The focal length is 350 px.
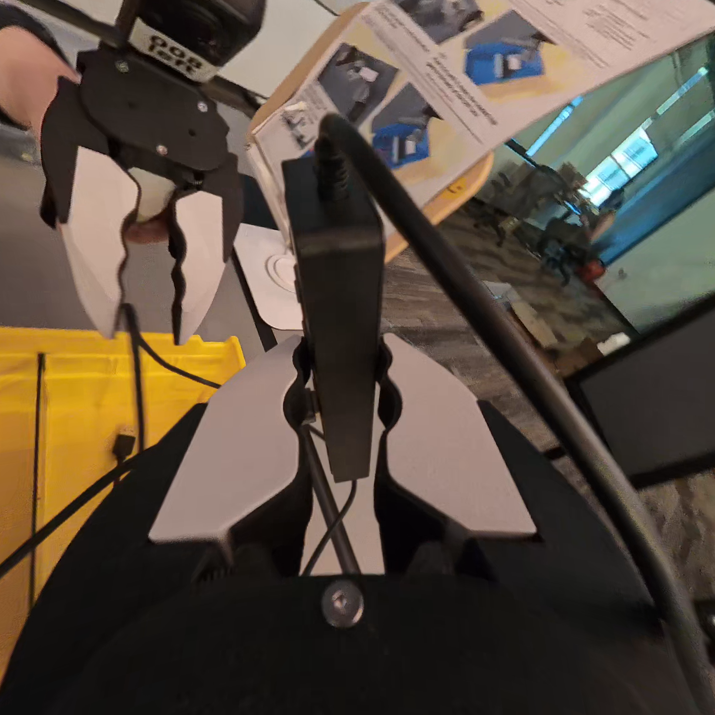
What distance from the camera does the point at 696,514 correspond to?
298.4cm

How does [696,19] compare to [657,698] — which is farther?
[696,19]

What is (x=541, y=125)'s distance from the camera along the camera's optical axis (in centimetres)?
451.4

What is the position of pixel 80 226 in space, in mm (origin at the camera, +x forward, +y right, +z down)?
(163, -132, -62)

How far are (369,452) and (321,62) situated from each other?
0.521 meters

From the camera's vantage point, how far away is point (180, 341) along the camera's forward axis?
7.77 inches

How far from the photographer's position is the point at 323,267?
0.084 m

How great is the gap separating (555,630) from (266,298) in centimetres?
52.8

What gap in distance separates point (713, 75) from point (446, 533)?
7256mm

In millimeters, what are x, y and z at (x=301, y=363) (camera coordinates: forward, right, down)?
(116, -19, 2)

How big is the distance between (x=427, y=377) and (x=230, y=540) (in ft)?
0.216

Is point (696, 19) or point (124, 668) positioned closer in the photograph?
point (124, 668)

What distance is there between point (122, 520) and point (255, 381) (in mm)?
46

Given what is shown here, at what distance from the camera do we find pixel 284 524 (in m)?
0.071

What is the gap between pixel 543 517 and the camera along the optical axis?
0.067 metres

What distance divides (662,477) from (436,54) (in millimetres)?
669

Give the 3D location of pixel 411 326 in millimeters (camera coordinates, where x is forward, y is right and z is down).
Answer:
(2154, 327, -187)

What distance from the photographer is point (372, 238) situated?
81 mm

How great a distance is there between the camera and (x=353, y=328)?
102 mm

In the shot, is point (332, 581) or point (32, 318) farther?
point (32, 318)

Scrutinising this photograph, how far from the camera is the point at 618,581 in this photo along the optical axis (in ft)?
0.188
